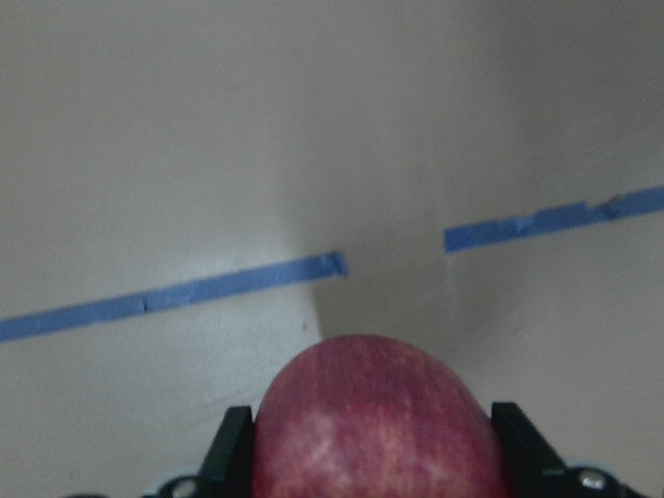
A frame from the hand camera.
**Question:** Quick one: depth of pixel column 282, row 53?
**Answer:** about 19.4cm

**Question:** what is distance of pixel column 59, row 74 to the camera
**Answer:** about 19.9cm

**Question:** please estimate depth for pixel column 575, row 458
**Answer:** about 20.9cm

